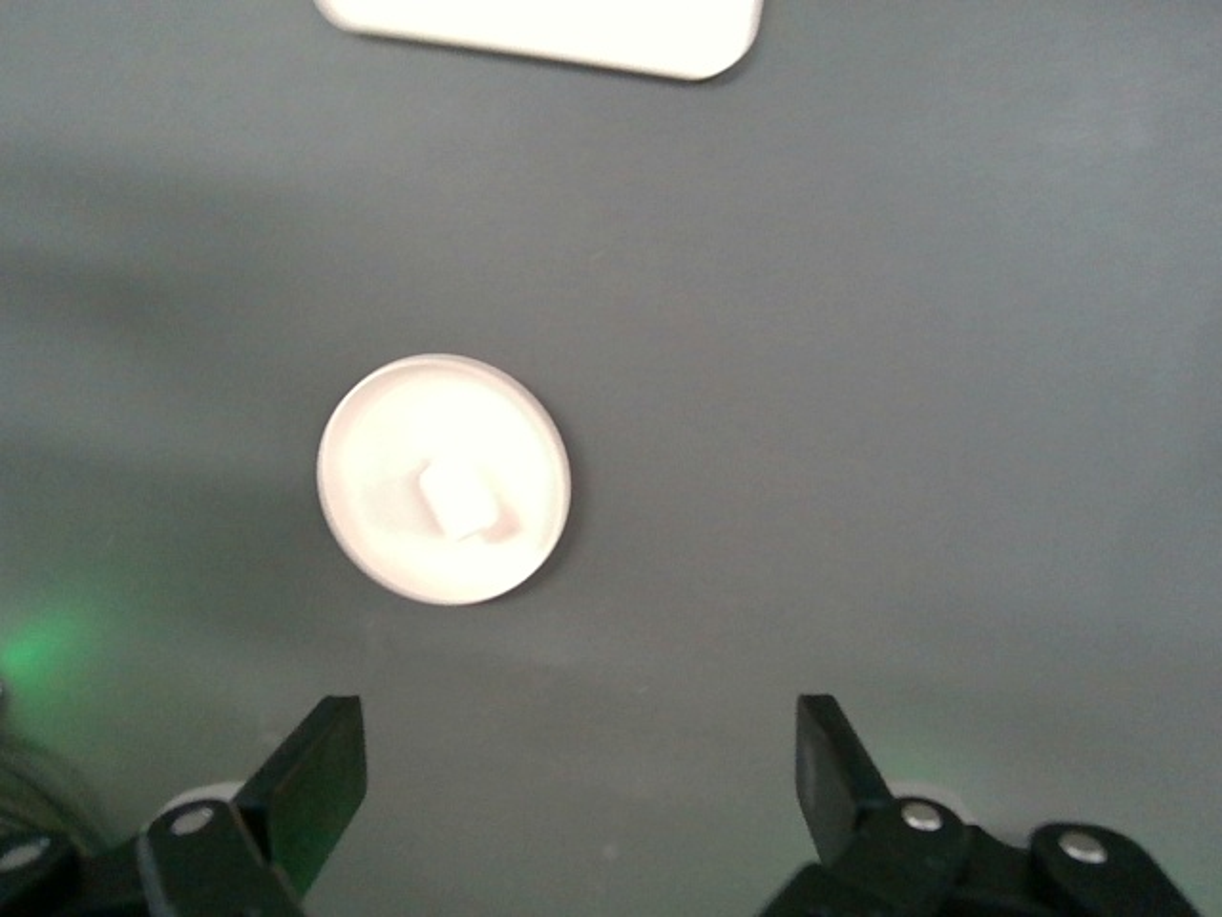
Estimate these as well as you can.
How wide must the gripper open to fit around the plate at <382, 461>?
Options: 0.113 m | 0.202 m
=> 0.202 m
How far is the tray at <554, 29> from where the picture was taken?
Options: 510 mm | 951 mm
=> 510 mm
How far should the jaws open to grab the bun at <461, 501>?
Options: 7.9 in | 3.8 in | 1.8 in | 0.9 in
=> 1.8 in
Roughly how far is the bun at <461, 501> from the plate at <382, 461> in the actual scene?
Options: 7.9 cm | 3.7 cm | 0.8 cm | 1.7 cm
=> 7.9 cm
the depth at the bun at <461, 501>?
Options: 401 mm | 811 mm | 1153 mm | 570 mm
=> 570 mm
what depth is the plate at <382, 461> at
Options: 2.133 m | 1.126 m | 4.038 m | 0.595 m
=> 0.595 m
